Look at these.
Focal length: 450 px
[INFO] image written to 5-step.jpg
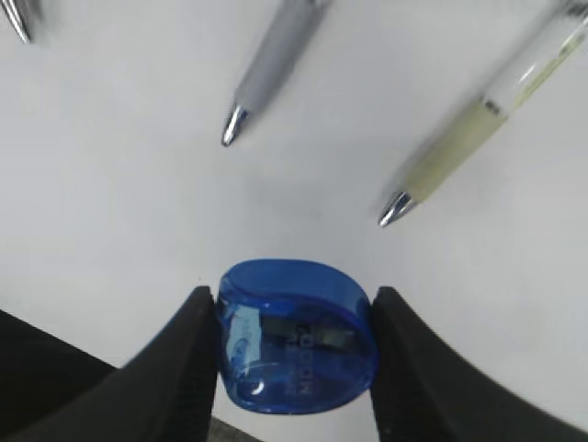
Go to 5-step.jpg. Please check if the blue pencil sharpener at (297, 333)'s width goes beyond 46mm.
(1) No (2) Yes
1
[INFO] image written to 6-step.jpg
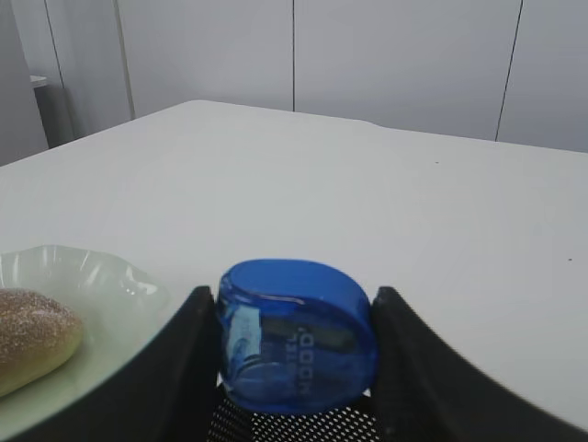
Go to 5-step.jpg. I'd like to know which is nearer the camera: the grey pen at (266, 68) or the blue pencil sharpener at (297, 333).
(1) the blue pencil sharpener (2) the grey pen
1
